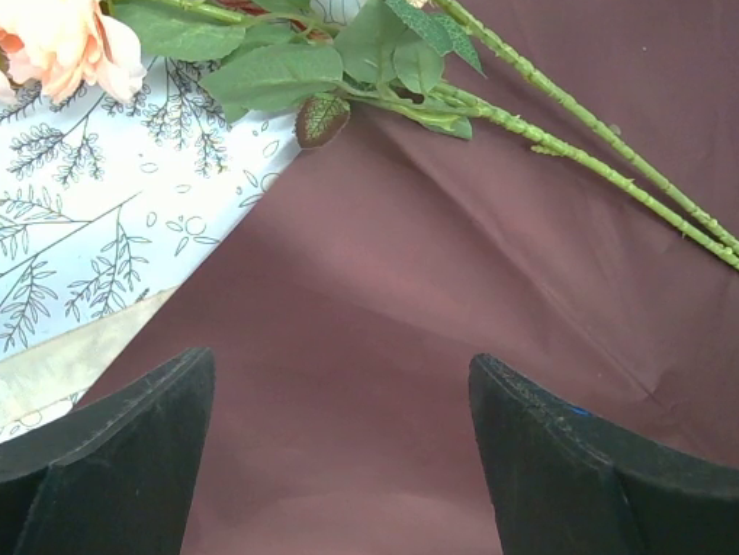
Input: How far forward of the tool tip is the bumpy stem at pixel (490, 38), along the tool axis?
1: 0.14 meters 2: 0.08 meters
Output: 1
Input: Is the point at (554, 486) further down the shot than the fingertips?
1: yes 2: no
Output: 1
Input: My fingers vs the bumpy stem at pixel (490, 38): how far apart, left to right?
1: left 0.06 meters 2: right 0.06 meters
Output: 2
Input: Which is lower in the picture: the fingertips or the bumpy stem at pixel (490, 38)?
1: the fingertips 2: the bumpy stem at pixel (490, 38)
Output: 1
